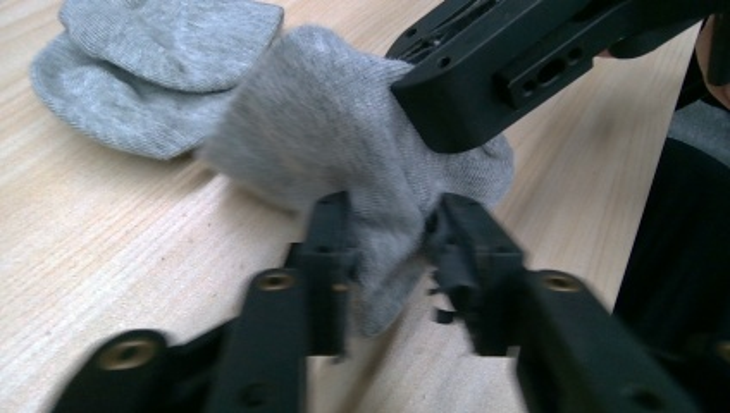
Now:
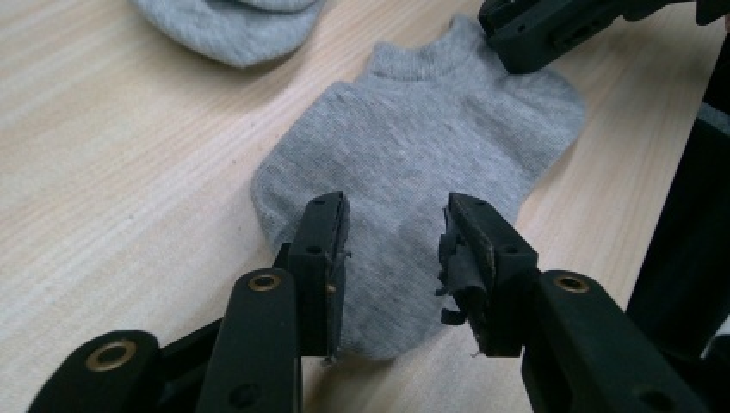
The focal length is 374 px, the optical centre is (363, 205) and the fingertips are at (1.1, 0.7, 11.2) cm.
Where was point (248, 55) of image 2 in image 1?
[172, 148]
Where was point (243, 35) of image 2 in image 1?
[166, 126]
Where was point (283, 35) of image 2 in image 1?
[214, 116]
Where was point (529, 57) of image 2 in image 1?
[466, 119]
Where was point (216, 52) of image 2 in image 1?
[136, 149]
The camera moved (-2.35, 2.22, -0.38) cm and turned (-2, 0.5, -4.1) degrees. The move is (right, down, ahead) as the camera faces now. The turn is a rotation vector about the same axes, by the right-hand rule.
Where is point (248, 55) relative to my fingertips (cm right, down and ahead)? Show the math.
In image 1: (172, 148)
Lens distortion: small
Without the rotation = (172, 148) rotated by (2, -0.5, 4.1) degrees = (172, 120)
Parallax in x = 172 - 248 = -76 px
Pixels from centre = 172 - 363 = -191 px
Depth = (focal length * move right - pixels from centre * move ahead) / parallax = (374 * (-2.35) - (-191) * (-0.38)) / (-76) = (-878.9 - 72.58) / (-76) = -951.48 / (-76) = 12.5 cm
Right of the camera = (x - centre x) * depth / focal length = (248 - 363) * 12.5 / 374 = -3.8 cm
Down from the camera = (y - centre y) * depth / focal length = (55 - 205) * 12.5 / 374 = -5.0 cm
Offset = (right, down, depth) - fingertips = (-3.8, -5.0, 12.5) - (1.1, 0.7, 11.2) = (-4.9, -5.7, 1.3) cm
Between the fingers? no
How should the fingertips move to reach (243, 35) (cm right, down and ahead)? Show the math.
In image 1: (166, 126)
Lens distortion: small
Without the rotation = (166, 126) rotated by (2, -0.5, 4.1) degrees = (167, 98)
Parallax in x = 167 - 243 = -76 px
Pixels from centre = 167 - 363 = -196 px
Depth = (focal length * move right - pixels from centre * move ahead) / parallax = (374 * (-2.35) - (-196) * (-0.38)) / (-76) = (-878.9 - 74.48) / (-76) = -953.38 / (-76) = 12.5 cm
Right of the camera = (x - centre x) * depth / focal length = (243 - 363) * 12.5 / 374 = -4.0 cm
Down from the camera = (y - centre y) * depth / focal length = (35 - 205) * 12.5 / 374 = -5.7 cm
Offset = (right, down, depth) - fingertips = (-4.0, -5.7, 12.5) - (1.1, 0.7, 11.2) = (-5.1, -6.4, 1.3) cm
Between the fingers? no
